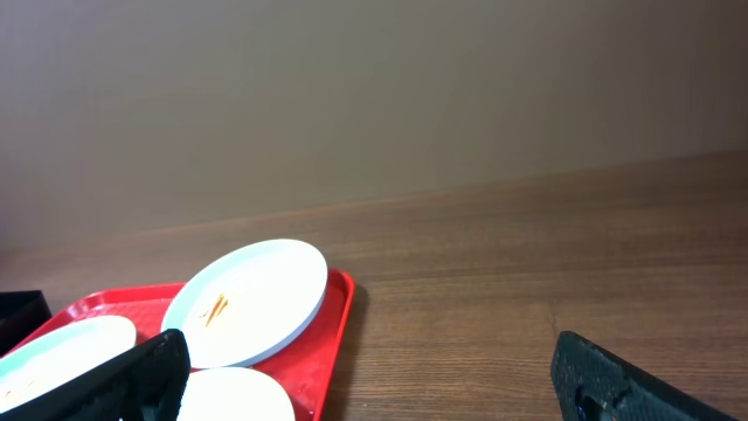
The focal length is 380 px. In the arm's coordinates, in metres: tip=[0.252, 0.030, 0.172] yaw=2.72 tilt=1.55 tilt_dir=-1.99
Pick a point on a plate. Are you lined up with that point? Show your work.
Plate: at (242, 309)
Going straight down, the gripper lands: below the image
Error right in the image ≈ -0.185 m
Error up in the image ≈ 0.258 m
Image right, in the arm's axes = (cos(yaw), sin(yaw)) = (cos(2.72), sin(2.72)) = (-0.912, 0.409)
Image up, in the arm's axes = (-sin(yaw), cos(yaw)) = (-0.409, -0.912)
Move = error right × image right + error up × image up = -0.185 × (-0.912, 0.409) + 0.258 × (-0.409, -0.912) = (0.063, -0.311) m
New position = tip + move = (0.252, 0.030) + (0.063, -0.311) = (0.315, -0.281) m
Distance to move = √(0.063² + (-0.311)²) = 0.317 m
Lined up (within 0.02 m)? 0.317 ≥ 0.02, so no
